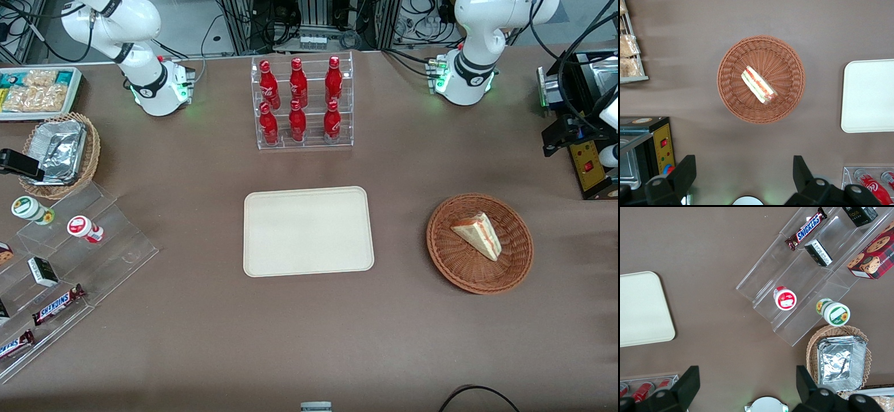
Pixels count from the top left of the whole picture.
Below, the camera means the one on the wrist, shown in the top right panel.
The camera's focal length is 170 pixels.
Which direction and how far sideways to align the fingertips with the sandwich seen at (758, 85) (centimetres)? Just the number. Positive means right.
1.4
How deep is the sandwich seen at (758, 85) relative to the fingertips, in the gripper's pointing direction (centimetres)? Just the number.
36.3
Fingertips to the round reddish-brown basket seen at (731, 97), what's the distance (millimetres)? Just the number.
447
